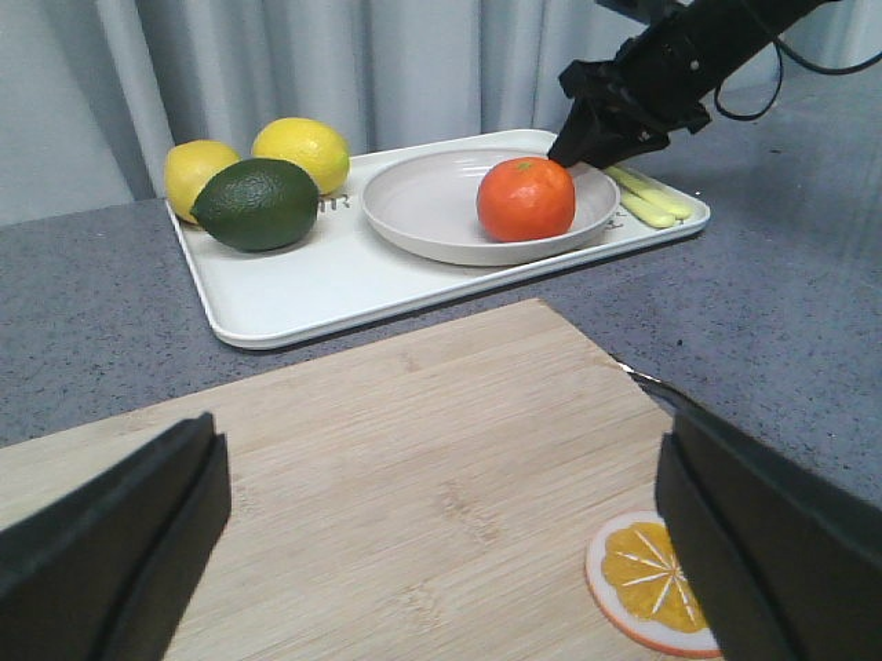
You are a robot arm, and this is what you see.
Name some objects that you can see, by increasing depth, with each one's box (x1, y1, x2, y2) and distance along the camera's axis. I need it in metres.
1. orange slice: [586, 511, 721, 658], 0.239 m
2. wooden cutting board: [0, 300, 670, 661], 0.280 m
3. orange round fruit: [477, 157, 576, 242], 0.457 m
4. white tray: [168, 129, 710, 350], 0.465 m
5. yellow lemon: [164, 139, 240, 223], 0.504 m
6. yellow-green vegetable stick: [620, 190, 677, 229], 0.527 m
7. yellow lemon: [252, 117, 350, 194], 0.545 m
8. yellow-green vegetable stick: [606, 165, 692, 219], 0.550 m
9. white plate: [362, 149, 620, 266], 0.567 m

